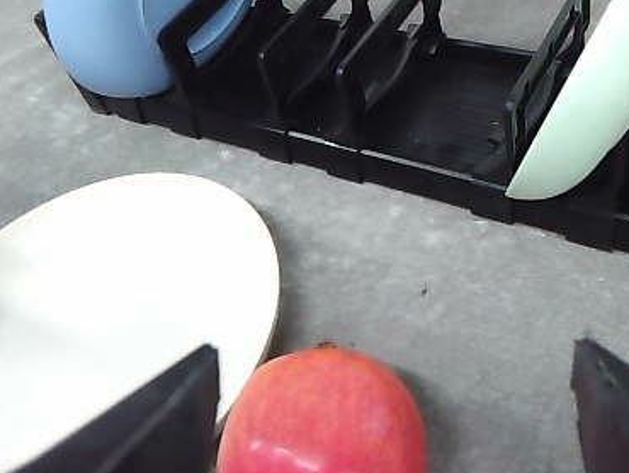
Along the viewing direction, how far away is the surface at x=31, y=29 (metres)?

about 0.654 metres

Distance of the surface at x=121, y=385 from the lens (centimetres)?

about 39.4 centimetres

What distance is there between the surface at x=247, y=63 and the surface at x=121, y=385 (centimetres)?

about 22.8 centimetres

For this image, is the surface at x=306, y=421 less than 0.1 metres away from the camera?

no

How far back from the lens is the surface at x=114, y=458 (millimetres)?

about 92 millimetres

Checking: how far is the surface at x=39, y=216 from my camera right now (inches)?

about 17.9 inches

